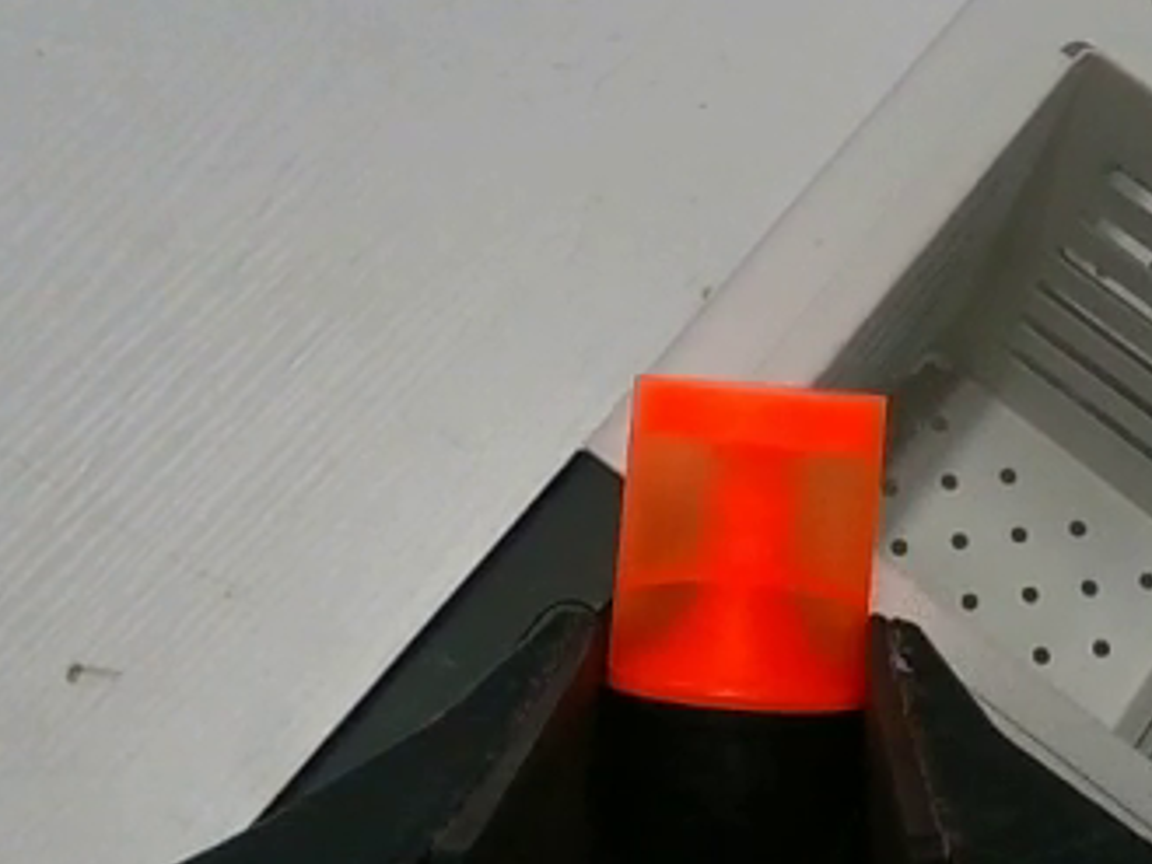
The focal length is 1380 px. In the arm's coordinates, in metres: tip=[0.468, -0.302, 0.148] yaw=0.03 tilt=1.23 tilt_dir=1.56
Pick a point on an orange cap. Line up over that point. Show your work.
Orange cap: pixel (740, 557)
Spot straight below the gripper: (733, 653)
Error right in the picture ≈ -0.001 m
Error up in the picture ≈ 0.005 m
Picture right, in the arm's axes = (cos(yaw), sin(yaw)) = (cos(0.03), sin(0.03)) = (1.000, 0.030)
Picture up, in the arm's axes = (-sin(yaw), cos(yaw)) = (-0.030, 1.000)
Move = error right · picture right + error up · picture up = -0.001 · (1.000, 0.030) + 0.005 · (-0.030, 1.000) = (-0.001, 0.005) m
Goal = tip + move = (0.468, -0.302) + (-0.001, 0.005) = (0.467, -0.297) m
Length of the move = √((-0.001)² + 0.005²) = 0.005 m
Lined up before the move (within 0.02 m)? 0.005 < 0.02, so yes
